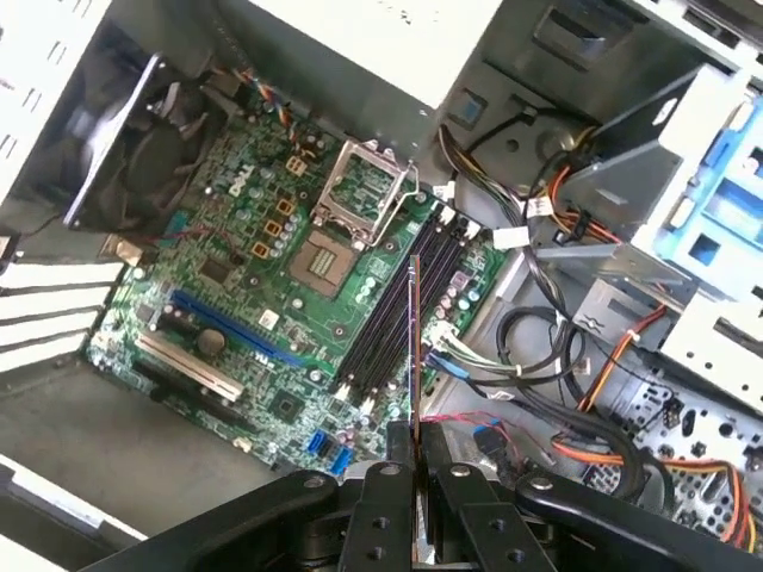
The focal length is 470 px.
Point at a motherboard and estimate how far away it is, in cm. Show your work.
Location: (260, 324)
Endpoints: (219, 435), (380, 153)
Size in the image = √((380 − 219)² + (435 − 153)²) = 325 px
Real size ≈ 24.7 cm
Depth = focal length × real size ÷ size in the image = 470 × 24.7 ÷ 325 = 35.7 cm
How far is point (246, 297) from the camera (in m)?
0.360
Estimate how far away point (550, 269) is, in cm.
35.7
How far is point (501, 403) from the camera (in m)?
0.377
